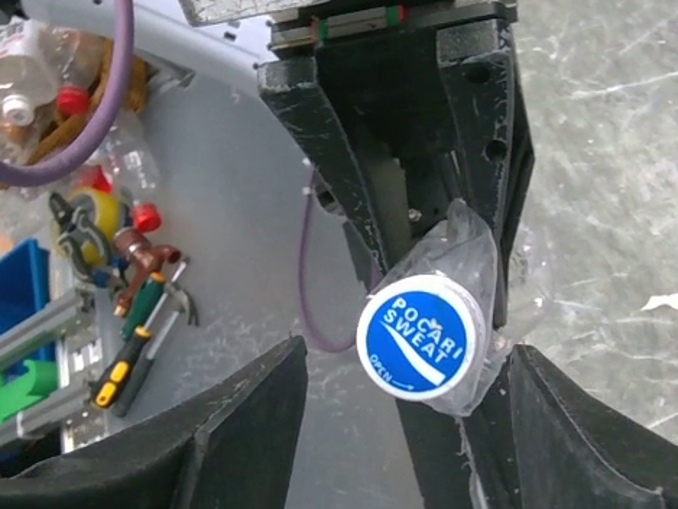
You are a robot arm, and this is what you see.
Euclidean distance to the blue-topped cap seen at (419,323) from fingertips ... 0.3 in
